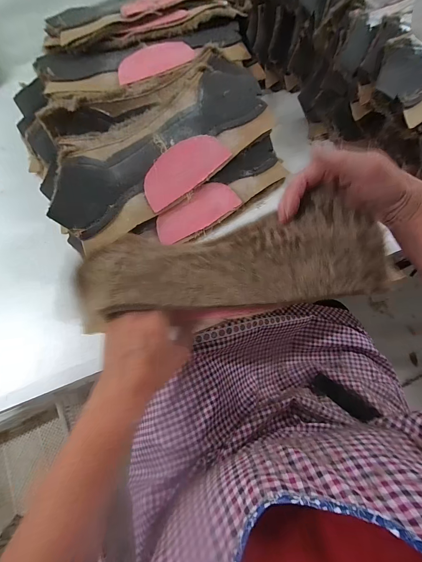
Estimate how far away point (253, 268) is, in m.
0.257
